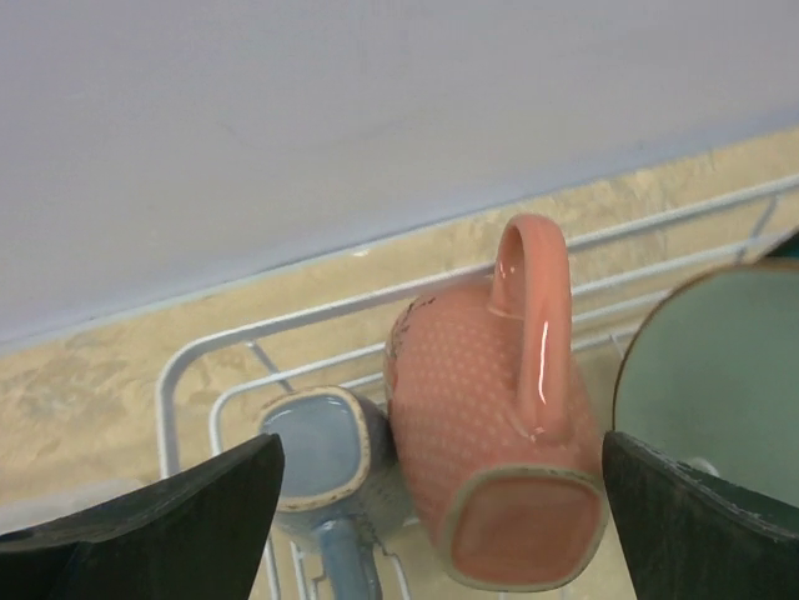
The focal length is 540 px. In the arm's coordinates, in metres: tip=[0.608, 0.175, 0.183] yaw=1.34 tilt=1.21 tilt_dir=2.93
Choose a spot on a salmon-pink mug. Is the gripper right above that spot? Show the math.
Salmon-pink mug: at (495, 428)
Going straight down, the gripper lands at: (443, 458)
Error right in the image ≈ 0.015 m
Error up in the image ≈ 0.006 m
Image right, in the arm's axes = (cos(yaw), sin(yaw)) = (cos(1.34), sin(1.34)) = (0.229, 0.973)
Image up, in the arm's axes = (-sin(yaw), cos(yaw)) = (-0.973, 0.229)
Move = error right * image right + error up * image up = 0.015 * (0.229, 0.973) + 0.006 * (-0.973, 0.229) = (-0.002, 0.016) m
Goal = tip + move = (0.608, 0.175) + (-0.002, 0.016) = (0.606, 0.191) m
Distance to move = sqrt((-0.002)^2 + 0.016^2) = 0.016 m
Lined up (within 0.02 m)? 0.016 < 0.02, so yes
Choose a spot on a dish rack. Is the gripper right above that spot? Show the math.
Dish rack: at (664, 219)
Going straight down, the gripper lands at: (443, 458)
Error right in the image ≈ 0.139 m
Error up in the image ≈ 0.178 m
Image right, in the arm's axes = (cos(yaw), sin(yaw)) = (cos(1.34), sin(1.34)) = (0.229, 0.973)
Image up, in the arm's axes = (-sin(yaw), cos(yaw)) = (-0.973, 0.229)
Move = error right * image right + error up * image up = 0.139 * (0.229, 0.973) + 0.178 * (-0.973, 0.229) = (-0.141, 0.176) m
Goal = tip + move = (0.608, 0.175) + (-0.141, 0.176) = (0.467, 0.351) m
Distance to move = sqrt((-0.141)^2 + 0.176^2) = 0.226 m
Lined up (within 0.02 m)? 0.226 >= 0.02, so no
